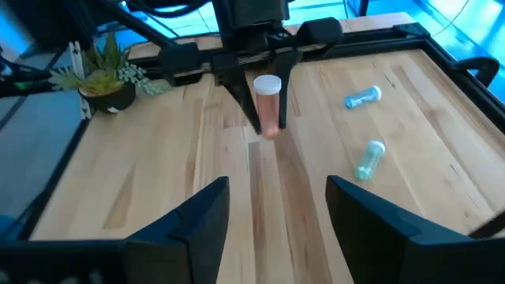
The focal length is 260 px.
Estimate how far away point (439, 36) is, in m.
2.138
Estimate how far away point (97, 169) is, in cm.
42.5
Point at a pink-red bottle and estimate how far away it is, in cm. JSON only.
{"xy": [269, 110], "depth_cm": 25.9}
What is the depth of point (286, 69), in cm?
26.7
